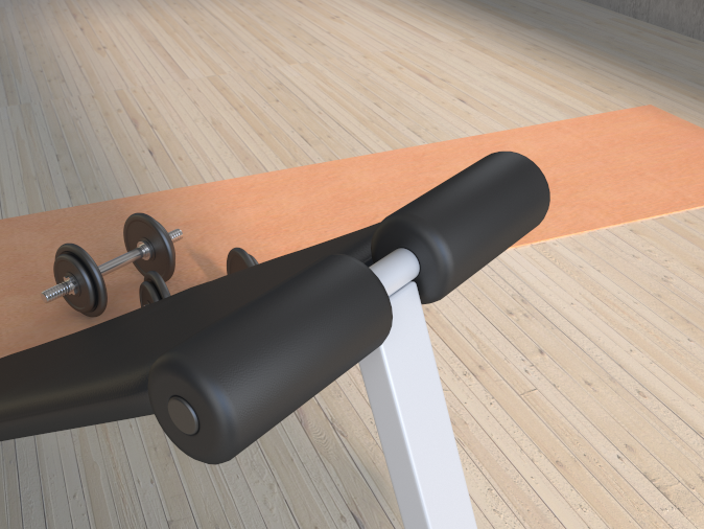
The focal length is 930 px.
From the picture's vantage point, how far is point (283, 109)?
3271 mm

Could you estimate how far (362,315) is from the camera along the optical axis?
26.3 inches

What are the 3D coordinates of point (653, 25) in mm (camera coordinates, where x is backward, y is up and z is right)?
(-4098, 1040, 1309)

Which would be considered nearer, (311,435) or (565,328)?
(311,435)

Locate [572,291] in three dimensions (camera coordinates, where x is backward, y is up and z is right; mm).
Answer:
(-2118, -60, 497)

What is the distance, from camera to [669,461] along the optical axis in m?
1.61

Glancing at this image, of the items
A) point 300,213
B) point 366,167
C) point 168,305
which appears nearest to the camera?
point 168,305

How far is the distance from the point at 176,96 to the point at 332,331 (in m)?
2.94

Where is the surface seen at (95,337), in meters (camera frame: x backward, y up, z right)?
(-1.13, -0.09, -0.32)

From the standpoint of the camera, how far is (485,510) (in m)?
1.51

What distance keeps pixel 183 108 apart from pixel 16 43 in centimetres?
137

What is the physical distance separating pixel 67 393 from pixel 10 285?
4.92ft

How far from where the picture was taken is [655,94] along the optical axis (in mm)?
3290

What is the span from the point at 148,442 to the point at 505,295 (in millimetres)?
874

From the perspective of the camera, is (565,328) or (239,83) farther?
(239,83)

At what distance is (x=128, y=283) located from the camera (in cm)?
218

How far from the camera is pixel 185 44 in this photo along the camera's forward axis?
4.08m

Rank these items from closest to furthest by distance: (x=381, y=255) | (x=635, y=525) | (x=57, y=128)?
1. (x=381, y=255)
2. (x=635, y=525)
3. (x=57, y=128)

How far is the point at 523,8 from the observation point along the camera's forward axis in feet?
14.6

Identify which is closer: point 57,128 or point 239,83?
point 57,128

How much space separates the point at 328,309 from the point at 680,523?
106cm

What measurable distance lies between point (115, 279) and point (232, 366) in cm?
169

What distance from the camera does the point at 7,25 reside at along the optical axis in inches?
177
